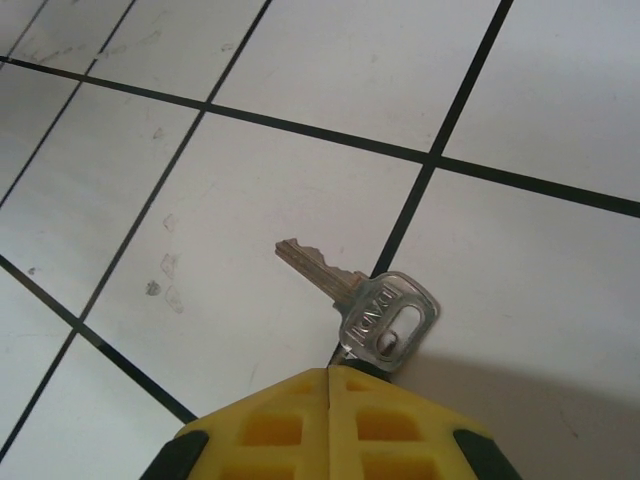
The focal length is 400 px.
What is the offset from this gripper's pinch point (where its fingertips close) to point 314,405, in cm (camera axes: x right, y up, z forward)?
(-0.3, 0.5, -2.1)

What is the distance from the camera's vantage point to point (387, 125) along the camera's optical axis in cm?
12.6

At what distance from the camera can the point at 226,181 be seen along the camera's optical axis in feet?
0.476

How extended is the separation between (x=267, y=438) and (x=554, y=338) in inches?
2.63

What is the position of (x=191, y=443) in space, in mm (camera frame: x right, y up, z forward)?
(-20, -31, 61)

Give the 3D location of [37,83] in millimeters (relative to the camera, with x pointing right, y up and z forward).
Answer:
(-167, 95, 231)

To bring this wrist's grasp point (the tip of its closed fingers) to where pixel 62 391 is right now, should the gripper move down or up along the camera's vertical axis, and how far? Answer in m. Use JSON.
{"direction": "down", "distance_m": 0.019}

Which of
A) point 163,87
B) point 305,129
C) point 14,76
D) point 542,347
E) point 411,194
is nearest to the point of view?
point 542,347

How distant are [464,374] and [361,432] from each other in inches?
1.38

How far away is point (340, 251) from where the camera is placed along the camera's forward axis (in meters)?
0.117

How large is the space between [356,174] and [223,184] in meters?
0.051

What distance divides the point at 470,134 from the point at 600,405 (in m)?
0.075

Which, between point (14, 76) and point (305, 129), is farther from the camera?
point (14, 76)

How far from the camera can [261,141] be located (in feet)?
0.476

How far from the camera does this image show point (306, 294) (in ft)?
0.384

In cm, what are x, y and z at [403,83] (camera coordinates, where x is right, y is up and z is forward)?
(2.8, 5.3, 13.0)

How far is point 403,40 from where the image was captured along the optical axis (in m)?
0.136

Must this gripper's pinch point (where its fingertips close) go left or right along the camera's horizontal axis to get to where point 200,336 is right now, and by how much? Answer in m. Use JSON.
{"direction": "left", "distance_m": 0.040}

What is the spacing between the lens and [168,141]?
16.6 cm

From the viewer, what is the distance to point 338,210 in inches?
4.82

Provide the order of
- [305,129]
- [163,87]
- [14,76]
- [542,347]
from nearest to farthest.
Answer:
[542,347], [305,129], [163,87], [14,76]

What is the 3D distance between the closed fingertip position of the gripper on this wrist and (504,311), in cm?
4.6

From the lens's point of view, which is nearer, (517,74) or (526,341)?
(526,341)

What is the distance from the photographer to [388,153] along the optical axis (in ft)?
0.402

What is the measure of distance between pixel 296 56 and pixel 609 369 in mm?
142

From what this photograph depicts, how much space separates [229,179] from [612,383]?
4.93 inches

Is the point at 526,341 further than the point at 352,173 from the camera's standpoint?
No
